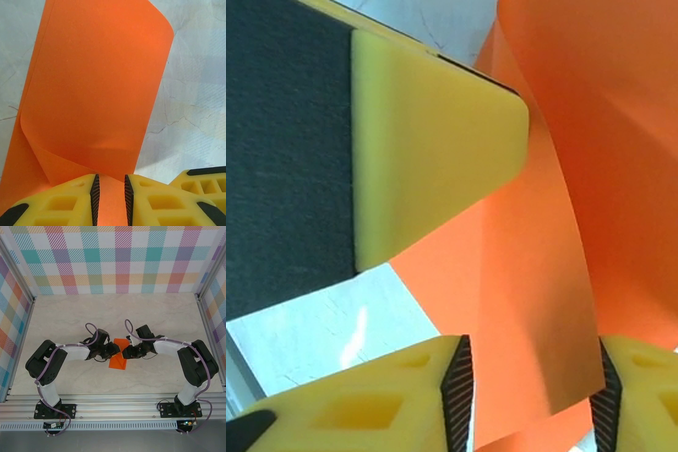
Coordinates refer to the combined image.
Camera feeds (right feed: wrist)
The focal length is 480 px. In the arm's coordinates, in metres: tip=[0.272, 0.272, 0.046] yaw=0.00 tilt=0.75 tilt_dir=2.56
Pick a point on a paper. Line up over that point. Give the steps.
Paper: pixel (541, 287)
Going straight down, the gripper lands at: (552, 346)
Gap right in the picture: about -0.003 m
Gap up in the picture: about 0.011 m
Picture right, in the arm's axes = (cos(yaw), sin(yaw)) = (cos(0.00), sin(0.00)) = (1.000, 0.000)
Picture up, in the arm's axes = (-sin(yaw), cos(yaw)) = (0.000, 1.000)
Move = gap right * picture right + gap up * picture up = -0.003 * (1.000, 0.000) + 0.011 * (0.000, 1.000) = (-0.003, 0.011) m
Target = tip + move = (0.272, 0.272) + (-0.003, 0.011) = (0.269, 0.283) m
Length of the move = sqrt((-0.003)^2 + 0.011^2) = 0.011 m
Already lined up (within 0.02 m)? 0.011 < 0.02, so yes
